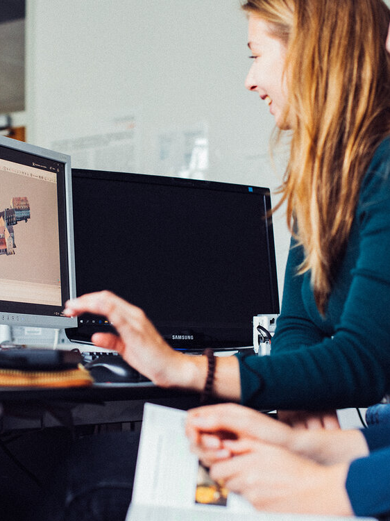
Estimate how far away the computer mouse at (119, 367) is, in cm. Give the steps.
Opposite edges: (93, 379), (148, 379)
Physical size ~ 7.9 cm
Size in the image = 148 - 93 = 55 px
Focal length ~ 690 px
Distance = focal length * physical size / size in the image = 690 * 7.9 / 55 = 99.1 cm
